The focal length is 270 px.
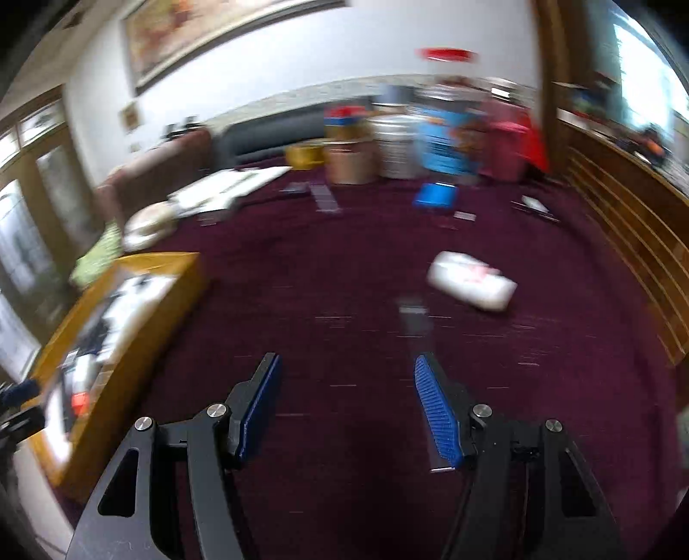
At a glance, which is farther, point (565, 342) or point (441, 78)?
point (441, 78)

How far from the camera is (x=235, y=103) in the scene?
142.2cm

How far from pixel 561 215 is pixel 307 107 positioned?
1550mm

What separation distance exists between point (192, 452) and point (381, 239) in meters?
0.279

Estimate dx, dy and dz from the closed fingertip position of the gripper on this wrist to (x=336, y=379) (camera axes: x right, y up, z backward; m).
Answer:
(-0.008, -0.026, -0.054)

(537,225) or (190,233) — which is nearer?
(537,225)

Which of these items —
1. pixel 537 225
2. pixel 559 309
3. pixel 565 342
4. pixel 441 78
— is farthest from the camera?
pixel 441 78

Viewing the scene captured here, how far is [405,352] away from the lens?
0.190 metres

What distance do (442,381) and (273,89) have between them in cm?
194.0

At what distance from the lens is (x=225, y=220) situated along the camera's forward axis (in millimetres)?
421

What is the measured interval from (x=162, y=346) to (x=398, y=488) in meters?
0.249

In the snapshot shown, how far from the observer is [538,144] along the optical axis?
759mm

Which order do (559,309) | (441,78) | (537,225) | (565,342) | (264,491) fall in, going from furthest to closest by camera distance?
(441,78) → (537,225) → (559,309) → (565,342) → (264,491)

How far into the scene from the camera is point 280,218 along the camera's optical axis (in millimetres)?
381

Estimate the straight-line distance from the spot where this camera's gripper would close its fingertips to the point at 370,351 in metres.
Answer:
0.069

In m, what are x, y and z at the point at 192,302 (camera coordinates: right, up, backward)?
(-0.175, -0.013, -0.264)

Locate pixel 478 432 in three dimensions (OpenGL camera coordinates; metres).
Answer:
(0.041, -0.043, -0.066)

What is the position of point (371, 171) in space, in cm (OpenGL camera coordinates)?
(4.2, 20.0, -40.9)

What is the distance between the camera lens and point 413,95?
42.4 centimetres

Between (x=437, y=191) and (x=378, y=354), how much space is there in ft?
0.853

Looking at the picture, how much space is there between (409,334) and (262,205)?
0.355 meters

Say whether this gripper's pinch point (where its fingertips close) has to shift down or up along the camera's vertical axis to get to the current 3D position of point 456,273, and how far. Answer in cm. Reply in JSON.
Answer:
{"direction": "up", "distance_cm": 5.0}

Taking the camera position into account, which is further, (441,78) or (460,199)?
(441,78)

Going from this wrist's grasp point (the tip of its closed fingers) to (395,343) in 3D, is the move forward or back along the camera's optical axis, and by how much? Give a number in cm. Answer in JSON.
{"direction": "forward", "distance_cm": 6.8}

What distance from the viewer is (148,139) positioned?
5.306 ft

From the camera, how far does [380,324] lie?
0.213 metres

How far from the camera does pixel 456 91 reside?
0.284 m
